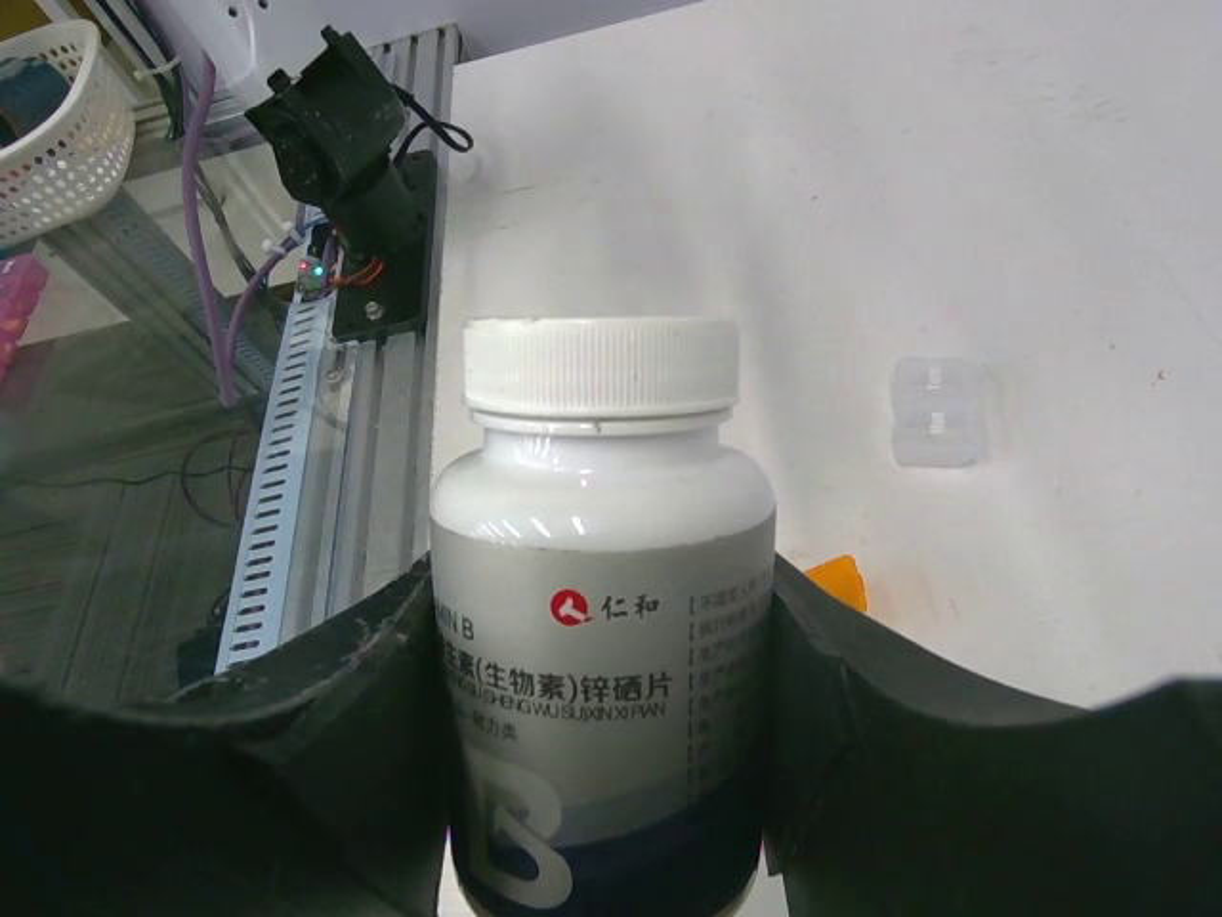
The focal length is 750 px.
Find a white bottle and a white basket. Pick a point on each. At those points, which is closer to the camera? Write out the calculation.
White bottle: at (602, 518), depth ≈ 8.8 cm
White basket: at (58, 115), depth ≈ 63.2 cm
Compare the depths: 8.8 < 63.2
Closer: white bottle
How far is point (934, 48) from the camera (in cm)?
56.9
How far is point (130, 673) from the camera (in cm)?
43.3
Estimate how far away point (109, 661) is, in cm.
44.0
